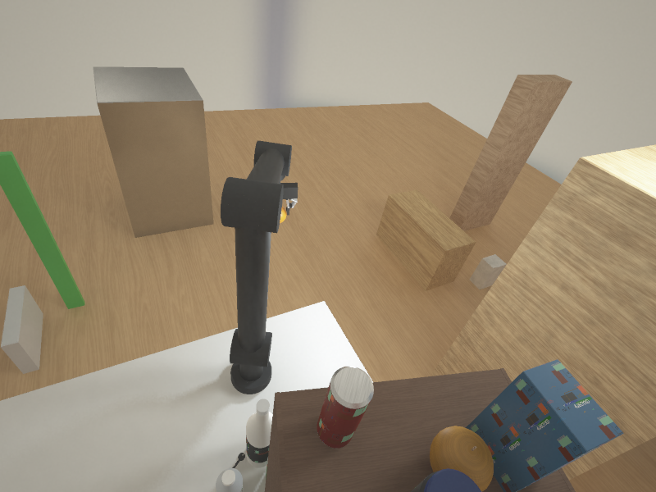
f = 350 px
What's the z-distance of the bottle located at (230, 481) from the camera? Answer in a sentence.

It's 31.6 inches away.

What depth would a depth sensor at the camera report for the can located at (344, 406)? Tell me briefly.

About 15.8 inches from the camera.

Out of the spot at pixel (560, 480) and the box located at (541, 425), which is closer in? Answer in a sentence.

It looks like the box located at (541, 425) is nearer.

